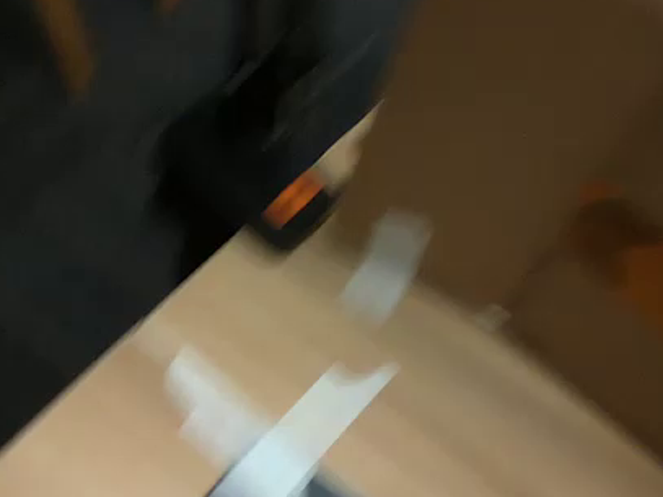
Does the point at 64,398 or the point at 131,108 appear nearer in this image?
the point at 64,398

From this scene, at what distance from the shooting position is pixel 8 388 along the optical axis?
4.546ft

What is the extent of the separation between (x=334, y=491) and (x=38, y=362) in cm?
99.4

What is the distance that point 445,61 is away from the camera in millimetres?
471

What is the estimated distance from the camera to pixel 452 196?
532 mm

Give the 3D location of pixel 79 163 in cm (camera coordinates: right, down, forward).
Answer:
(-41.3, -13.8, 163.3)

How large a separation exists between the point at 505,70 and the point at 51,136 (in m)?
1.318

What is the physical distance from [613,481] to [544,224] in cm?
15.4

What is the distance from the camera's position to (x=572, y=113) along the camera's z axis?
1.516ft

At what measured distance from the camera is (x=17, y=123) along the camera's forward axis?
1.654m

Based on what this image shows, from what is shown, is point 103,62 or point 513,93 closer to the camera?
point 513,93

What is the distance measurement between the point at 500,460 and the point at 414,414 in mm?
54

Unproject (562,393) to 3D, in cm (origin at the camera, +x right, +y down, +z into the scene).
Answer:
(13.6, 8.5, 58.0)

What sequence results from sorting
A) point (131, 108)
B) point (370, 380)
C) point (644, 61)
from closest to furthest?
point (644, 61), point (370, 380), point (131, 108)

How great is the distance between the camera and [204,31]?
6.115ft

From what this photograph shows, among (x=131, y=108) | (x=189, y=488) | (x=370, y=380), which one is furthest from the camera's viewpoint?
(x=131, y=108)

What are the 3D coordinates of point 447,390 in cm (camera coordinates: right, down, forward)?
(6.6, 8.1, 56.4)

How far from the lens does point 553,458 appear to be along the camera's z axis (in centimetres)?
55.3

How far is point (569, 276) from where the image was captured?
1.761 feet

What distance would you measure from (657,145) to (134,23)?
1.517 metres

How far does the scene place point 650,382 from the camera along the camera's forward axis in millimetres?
539

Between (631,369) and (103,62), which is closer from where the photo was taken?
(631,369)

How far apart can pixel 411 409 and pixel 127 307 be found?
1.004 metres
